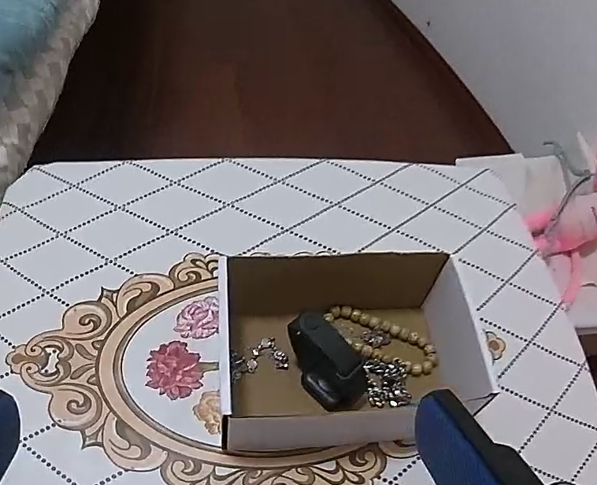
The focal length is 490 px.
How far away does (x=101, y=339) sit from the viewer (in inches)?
13.48

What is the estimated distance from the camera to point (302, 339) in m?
0.32

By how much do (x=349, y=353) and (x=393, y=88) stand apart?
1338 millimetres

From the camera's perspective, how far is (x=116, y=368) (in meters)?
0.33

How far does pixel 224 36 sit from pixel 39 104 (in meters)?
1.18

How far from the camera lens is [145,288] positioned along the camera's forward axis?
37.9 centimetres

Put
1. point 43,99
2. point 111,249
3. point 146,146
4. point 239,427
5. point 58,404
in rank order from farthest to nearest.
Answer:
point 146,146 → point 43,99 → point 111,249 → point 58,404 → point 239,427

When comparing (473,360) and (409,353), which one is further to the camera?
(409,353)

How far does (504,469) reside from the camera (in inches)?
3.15

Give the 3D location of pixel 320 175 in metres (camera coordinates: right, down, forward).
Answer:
(0.023, -0.069, 0.497)

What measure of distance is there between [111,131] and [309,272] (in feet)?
3.35

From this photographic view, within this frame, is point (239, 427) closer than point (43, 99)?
Yes

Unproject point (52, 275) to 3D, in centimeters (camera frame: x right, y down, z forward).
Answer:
(-20.8, 2.8, 37.3)

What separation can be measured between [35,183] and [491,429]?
0.48 m

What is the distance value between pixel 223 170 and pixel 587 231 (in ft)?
2.30

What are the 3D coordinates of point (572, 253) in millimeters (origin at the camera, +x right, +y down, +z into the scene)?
(539, 19, 834)

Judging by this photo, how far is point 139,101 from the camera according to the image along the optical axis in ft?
4.21

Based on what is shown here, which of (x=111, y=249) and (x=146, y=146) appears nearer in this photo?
(x=111, y=249)

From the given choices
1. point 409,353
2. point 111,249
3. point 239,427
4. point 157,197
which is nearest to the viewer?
point 239,427

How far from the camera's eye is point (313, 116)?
1.32m

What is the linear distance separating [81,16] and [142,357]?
75.7 cm

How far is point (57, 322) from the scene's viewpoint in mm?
345

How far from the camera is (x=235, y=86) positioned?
1.38m
